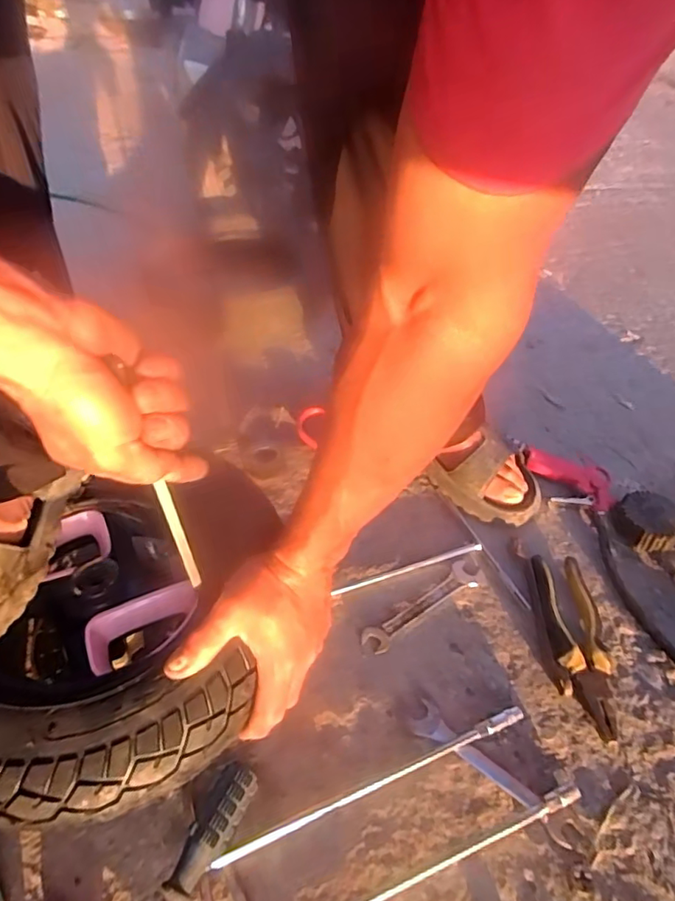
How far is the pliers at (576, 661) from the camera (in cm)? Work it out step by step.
Edge pixels: (564, 560), (615, 741)
True size across the line of sight ~ 18.8 cm
Size in the image = sqrt((615 - 564)**2 + (741 - 560)**2) = 188 px
Focal length ~ 570 px
Depth = focal length * true size / size in the image = 570 * 18.8 / 188 = 57.0 cm
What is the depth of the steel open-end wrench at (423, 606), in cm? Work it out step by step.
Edge pixels: (362, 648), (478, 565)
True size across the line of sight ~ 14.9 cm
Size in the image = sqrt((478 - 362)**2 + (648 - 565)**2) = 143 px
Depth = focal length * true size / size in the image = 570 * 14.9 / 143 = 59.4 cm
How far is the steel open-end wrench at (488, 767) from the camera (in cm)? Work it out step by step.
Edge pixels: (423, 698), (517, 830)
True size across the line of sight ~ 13.8 cm
Size in the image = sqrt((517 - 423)**2 + (830 - 698)**2) = 162 px
Depth = focal length * true size / size in the image = 570 * 13.8 / 162 = 48.6 cm
